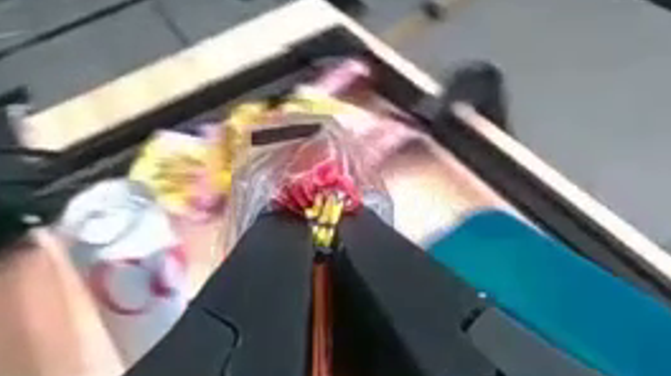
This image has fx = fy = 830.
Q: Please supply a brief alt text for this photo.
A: A blurred view from above shows a black gripper at a clear plastic item among colourful objects.
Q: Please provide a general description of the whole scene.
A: A black gripper is positioned over a pale surface bordered by light-coloured and dark edging, with a clear plastic item showing red and yellow at its tips. Blurred yellow and pink items, a white object with a red ring-shaped marking and a flat teal object lie around it. A grey surface is visible beyond the border.
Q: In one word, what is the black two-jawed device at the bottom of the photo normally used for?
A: Grasping
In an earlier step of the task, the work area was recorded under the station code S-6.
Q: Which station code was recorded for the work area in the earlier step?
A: The recorded station code was S-6.
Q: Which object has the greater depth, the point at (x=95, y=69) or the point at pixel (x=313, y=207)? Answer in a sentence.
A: Of the point at (x=95, y=69) and the point at pixel (x=313, y=207), the more distant from the viewpoint is the point at (x=95, y=69).
